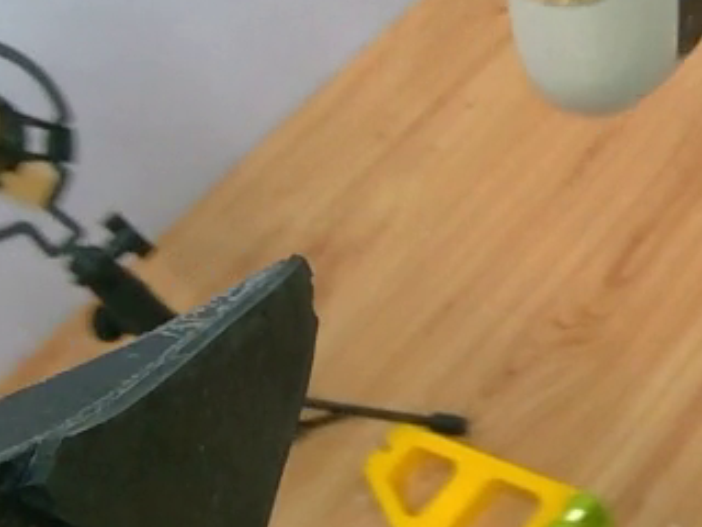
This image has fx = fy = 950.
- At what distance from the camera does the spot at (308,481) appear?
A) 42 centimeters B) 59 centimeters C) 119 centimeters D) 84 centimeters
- B
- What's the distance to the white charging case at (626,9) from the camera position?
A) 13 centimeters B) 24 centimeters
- A
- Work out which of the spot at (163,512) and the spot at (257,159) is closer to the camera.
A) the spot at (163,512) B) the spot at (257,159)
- A
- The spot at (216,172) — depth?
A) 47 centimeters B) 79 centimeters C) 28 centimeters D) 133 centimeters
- B
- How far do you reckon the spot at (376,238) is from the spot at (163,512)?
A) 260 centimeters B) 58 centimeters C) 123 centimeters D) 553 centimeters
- B
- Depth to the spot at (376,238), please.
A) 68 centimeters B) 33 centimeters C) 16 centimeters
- A
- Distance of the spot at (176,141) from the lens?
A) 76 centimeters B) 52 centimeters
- A
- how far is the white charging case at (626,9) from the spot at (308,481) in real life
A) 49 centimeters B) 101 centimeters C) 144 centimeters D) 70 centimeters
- A
